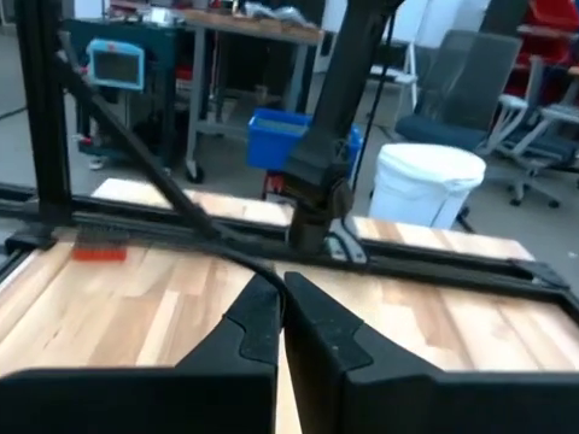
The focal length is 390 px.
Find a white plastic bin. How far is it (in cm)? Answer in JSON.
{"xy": [428, 174], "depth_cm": 151.2}
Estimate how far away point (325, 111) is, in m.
0.461
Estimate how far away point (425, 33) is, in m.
4.253
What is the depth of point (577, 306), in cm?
52.2
